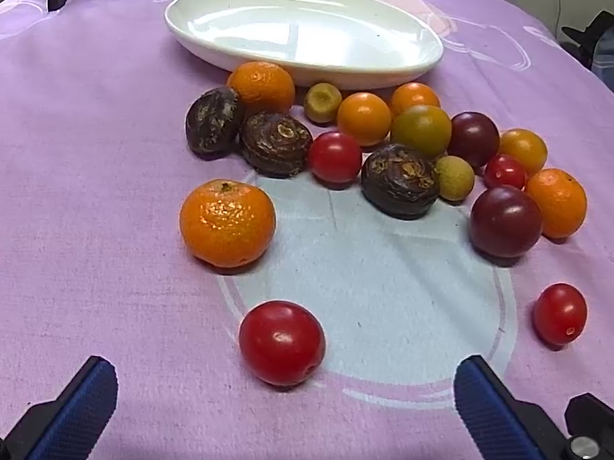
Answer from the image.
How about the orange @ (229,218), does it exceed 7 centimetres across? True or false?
False.
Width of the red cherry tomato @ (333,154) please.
Around 3.0 centimetres.
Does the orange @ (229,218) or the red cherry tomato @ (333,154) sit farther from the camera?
The red cherry tomato.
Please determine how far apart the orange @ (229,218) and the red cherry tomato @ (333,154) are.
Around 7.9 centimetres.
